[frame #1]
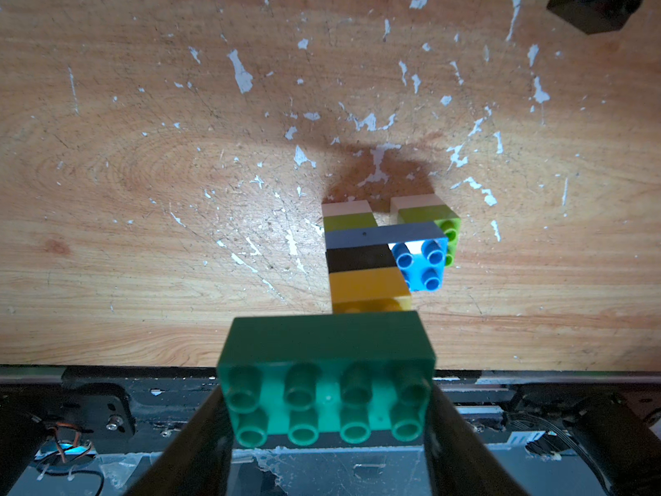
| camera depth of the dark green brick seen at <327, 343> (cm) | 8.3 |
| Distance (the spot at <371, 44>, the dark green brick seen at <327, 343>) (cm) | 14.8 |
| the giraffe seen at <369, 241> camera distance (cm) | 14.4 |
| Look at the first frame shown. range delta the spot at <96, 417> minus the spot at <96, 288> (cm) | 6.1 |
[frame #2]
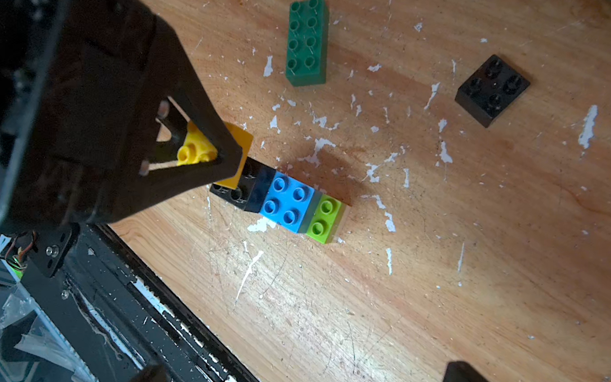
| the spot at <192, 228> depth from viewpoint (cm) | 30.5 |
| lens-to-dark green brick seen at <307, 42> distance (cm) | 26.2 |
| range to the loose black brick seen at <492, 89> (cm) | 21.3 |
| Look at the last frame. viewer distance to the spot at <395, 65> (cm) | 25.8 |
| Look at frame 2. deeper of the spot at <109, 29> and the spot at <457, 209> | spot at <457, 209> |
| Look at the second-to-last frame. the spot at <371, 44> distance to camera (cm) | 15.0 |
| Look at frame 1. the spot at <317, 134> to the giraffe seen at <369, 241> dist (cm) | 7.3 |
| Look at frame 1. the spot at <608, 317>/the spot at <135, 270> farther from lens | spot at <608, 317> |
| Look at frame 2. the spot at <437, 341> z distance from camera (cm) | 21.9 |
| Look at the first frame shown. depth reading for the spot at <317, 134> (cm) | 17.0 |
